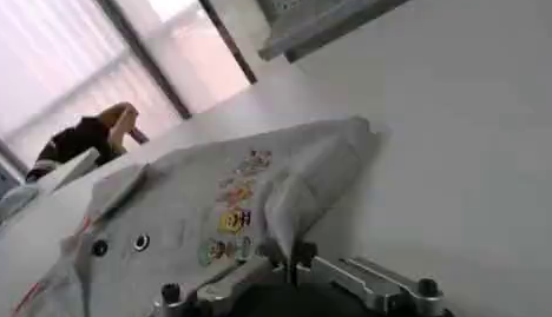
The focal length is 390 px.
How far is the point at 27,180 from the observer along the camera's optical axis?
169.7 centimetres

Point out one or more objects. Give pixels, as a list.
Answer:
- shirt [190,226]

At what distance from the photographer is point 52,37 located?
6.314 feet

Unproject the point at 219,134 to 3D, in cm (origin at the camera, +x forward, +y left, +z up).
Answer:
(48.7, 7.0, 2.9)

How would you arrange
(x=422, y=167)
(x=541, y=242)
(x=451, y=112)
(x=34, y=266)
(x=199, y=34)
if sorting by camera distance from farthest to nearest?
1. (x=199, y=34)
2. (x=34, y=266)
3. (x=451, y=112)
4. (x=422, y=167)
5. (x=541, y=242)

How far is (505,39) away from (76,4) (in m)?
1.971

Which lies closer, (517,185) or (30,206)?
(517,185)

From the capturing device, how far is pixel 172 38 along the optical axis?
5.864 ft

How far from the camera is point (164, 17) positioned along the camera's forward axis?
174.2 cm

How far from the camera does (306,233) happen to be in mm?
235

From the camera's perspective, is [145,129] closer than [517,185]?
No

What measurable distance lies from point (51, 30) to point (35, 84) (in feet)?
1.164

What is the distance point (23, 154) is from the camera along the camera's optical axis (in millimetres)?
2406

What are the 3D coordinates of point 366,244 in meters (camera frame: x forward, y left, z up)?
(0.201, -0.047, -0.044)

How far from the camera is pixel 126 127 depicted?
1.610 metres

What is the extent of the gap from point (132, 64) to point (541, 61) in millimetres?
1932

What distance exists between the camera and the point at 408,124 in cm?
27.1

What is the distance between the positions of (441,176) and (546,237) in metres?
0.066
